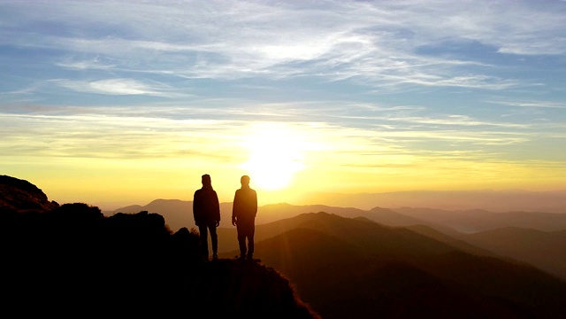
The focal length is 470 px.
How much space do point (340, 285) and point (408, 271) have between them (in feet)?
39.2

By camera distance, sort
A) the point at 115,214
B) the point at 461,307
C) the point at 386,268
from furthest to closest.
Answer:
the point at 386,268 → the point at 461,307 → the point at 115,214

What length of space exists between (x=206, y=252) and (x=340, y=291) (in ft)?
184

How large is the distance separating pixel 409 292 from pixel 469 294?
36.4ft

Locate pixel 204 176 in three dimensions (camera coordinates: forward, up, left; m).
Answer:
(18.02, -0.66, 2.99)

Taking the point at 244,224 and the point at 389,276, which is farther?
the point at 389,276

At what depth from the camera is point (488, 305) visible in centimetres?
6981

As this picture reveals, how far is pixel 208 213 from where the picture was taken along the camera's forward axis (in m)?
18.3

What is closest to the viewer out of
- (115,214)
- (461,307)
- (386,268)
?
(115,214)

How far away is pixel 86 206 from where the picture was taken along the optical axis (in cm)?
1836

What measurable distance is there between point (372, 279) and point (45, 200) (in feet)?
192

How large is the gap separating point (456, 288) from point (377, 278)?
46.8 feet

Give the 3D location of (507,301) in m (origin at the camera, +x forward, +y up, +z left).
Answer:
(75.81, -22.83, -36.06)

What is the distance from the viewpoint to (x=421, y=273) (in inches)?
3036

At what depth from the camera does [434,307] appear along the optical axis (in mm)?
65250

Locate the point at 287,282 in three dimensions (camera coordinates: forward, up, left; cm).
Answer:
(1859, -483, -19)

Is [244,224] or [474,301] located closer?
[244,224]

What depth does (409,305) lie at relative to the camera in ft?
215

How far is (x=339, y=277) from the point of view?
76.9m

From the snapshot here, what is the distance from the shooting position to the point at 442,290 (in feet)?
232

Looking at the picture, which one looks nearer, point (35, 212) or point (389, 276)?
point (35, 212)

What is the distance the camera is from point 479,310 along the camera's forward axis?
216 ft

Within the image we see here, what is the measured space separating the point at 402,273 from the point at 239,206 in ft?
207
